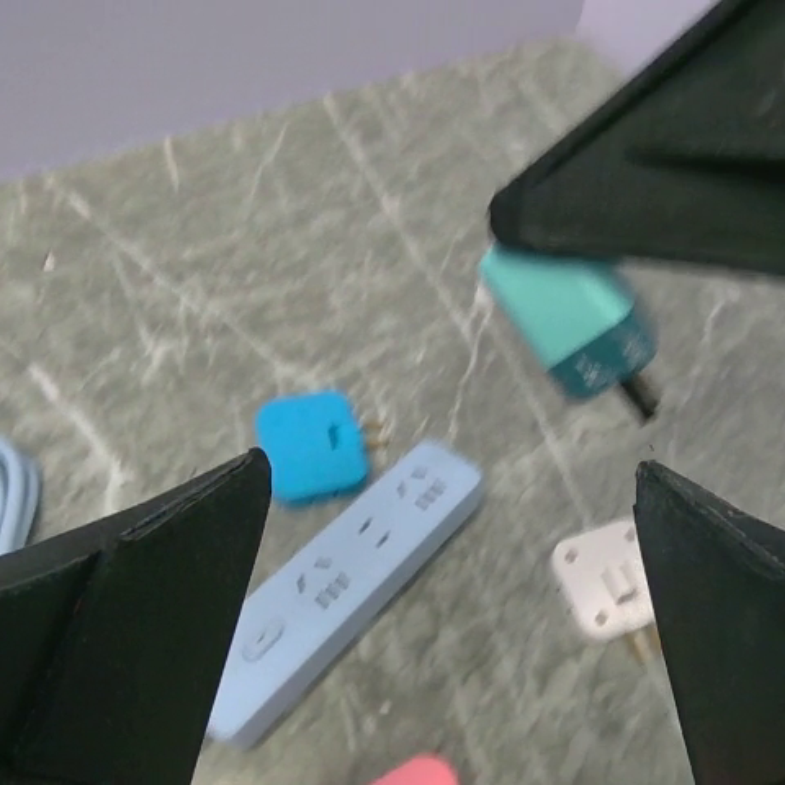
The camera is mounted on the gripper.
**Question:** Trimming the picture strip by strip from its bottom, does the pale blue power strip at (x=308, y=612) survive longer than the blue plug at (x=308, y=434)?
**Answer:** no

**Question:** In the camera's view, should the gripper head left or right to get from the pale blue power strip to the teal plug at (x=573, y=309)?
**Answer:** right

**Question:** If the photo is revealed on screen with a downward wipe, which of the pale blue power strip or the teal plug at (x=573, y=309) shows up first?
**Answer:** the teal plug

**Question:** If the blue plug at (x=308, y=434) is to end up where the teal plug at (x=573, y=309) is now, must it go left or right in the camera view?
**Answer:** right

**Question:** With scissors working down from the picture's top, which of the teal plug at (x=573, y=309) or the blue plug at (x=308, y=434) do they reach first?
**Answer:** the teal plug

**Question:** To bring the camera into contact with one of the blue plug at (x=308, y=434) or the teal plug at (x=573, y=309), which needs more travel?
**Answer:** the blue plug

